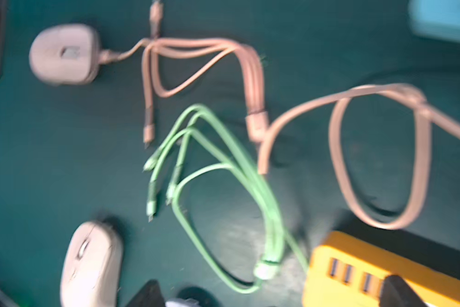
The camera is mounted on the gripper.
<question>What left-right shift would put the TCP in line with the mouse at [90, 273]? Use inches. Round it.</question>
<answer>7 in left</answer>
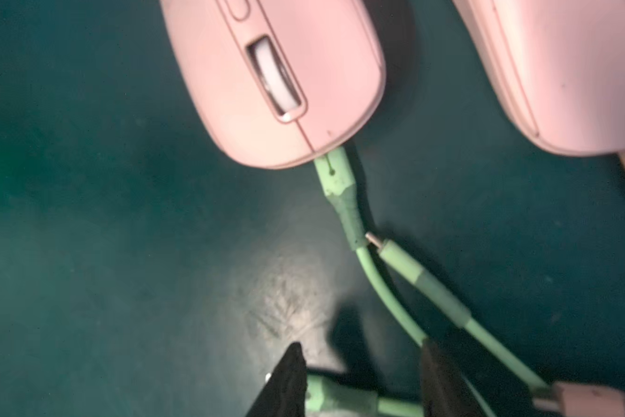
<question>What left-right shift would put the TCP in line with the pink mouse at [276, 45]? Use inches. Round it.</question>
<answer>1 in left</answer>
